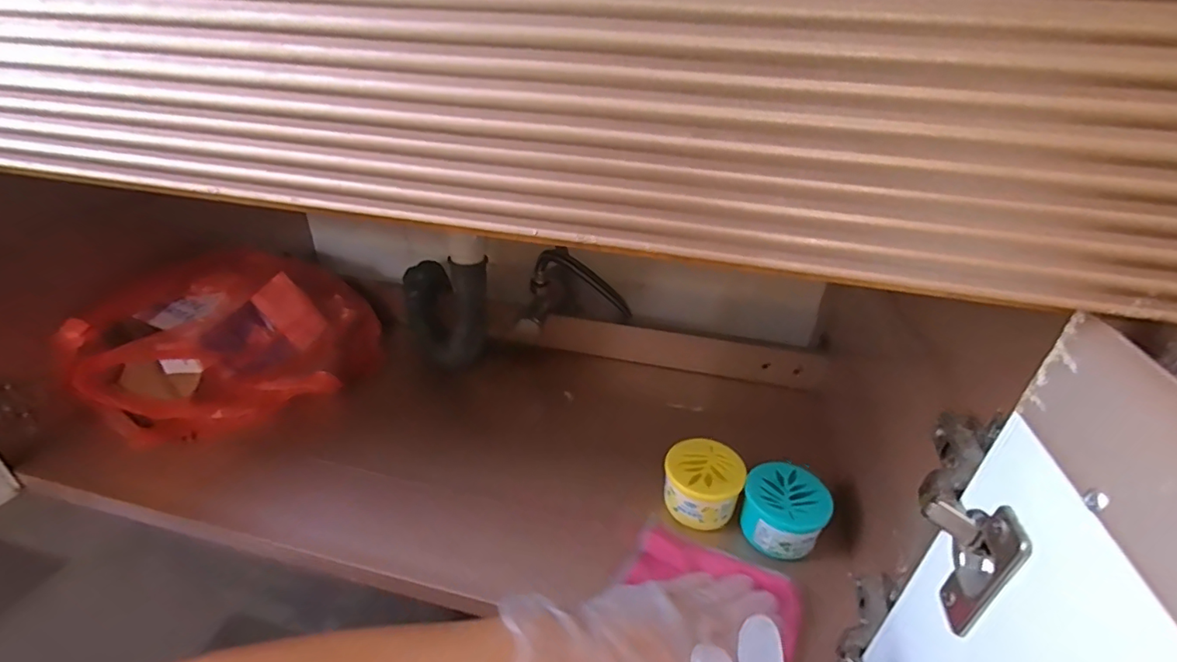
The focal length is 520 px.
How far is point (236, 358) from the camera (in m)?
0.491
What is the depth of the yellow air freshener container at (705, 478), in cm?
44.9
